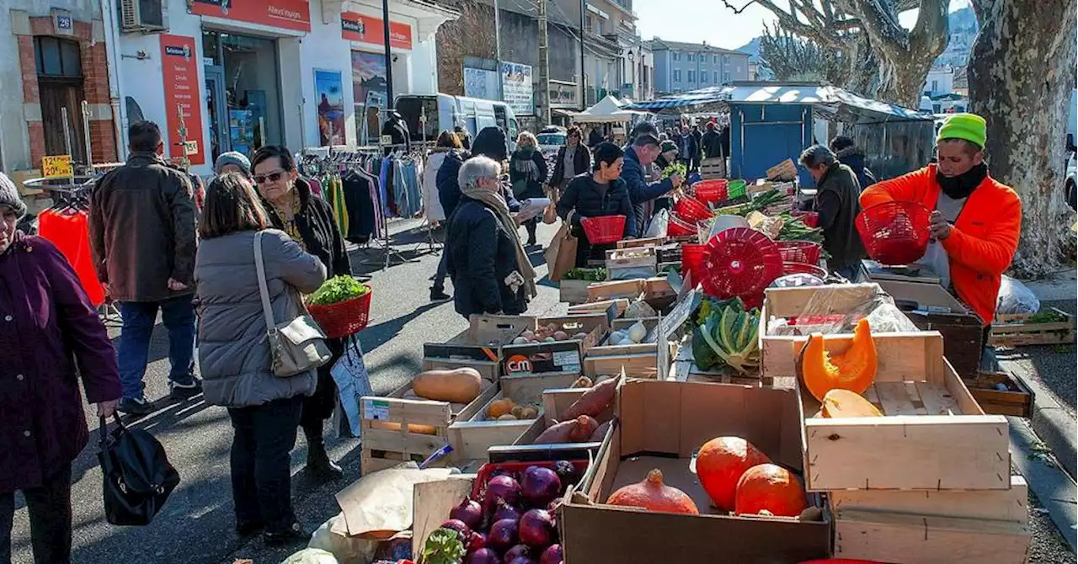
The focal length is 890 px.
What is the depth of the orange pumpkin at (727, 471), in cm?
259.6
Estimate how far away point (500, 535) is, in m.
2.768
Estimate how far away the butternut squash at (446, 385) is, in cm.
458.8
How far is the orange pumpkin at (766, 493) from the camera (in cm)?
237.7
